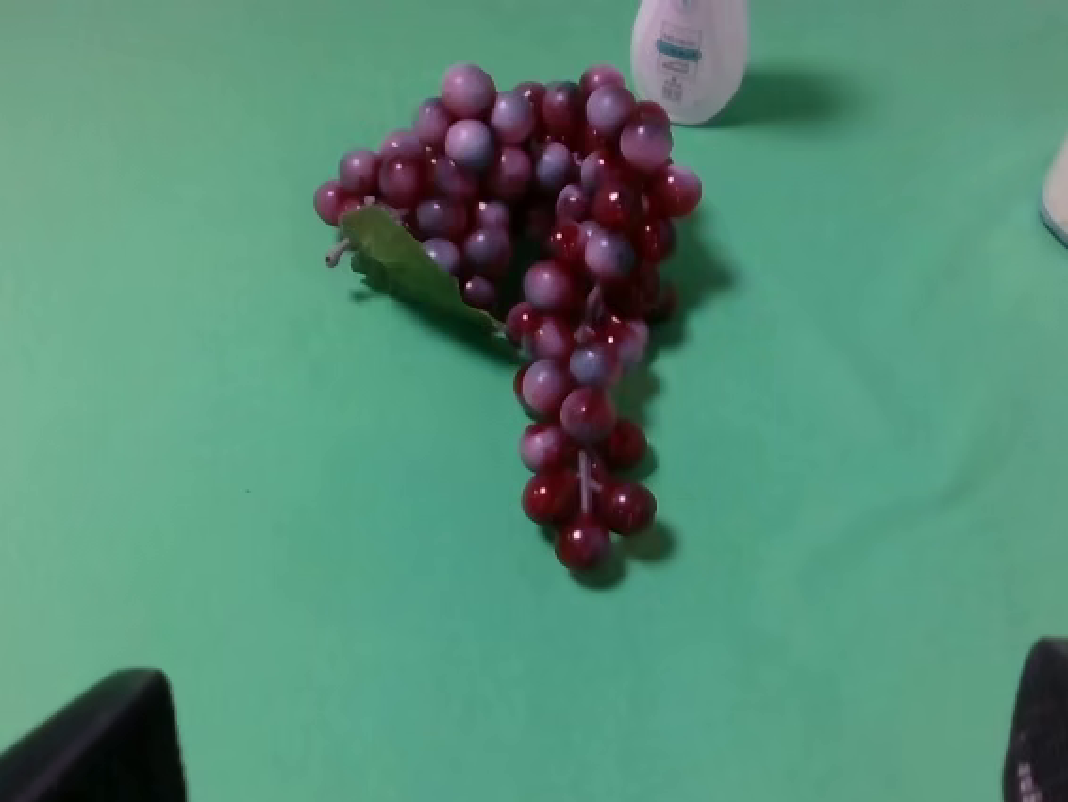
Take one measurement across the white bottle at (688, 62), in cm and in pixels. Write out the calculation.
Real span: about 4.5 cm
Edge pixels: (631, 62), (746, 62)
Apparent span = 746 - 631 = 115 px
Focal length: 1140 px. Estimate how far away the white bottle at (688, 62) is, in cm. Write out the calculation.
Distance from the camera = focal length * real span / apparent span = 1140 * 4.5 / 115 = 44.6 cm
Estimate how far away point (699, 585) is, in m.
0.34
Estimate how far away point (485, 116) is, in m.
0.38
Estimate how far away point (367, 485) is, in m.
0.36
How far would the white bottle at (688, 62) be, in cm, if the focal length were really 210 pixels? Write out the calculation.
Distance from the camera = focal length * real span / apparent span = 210 * 4.5 / 115 = 8.2 cm
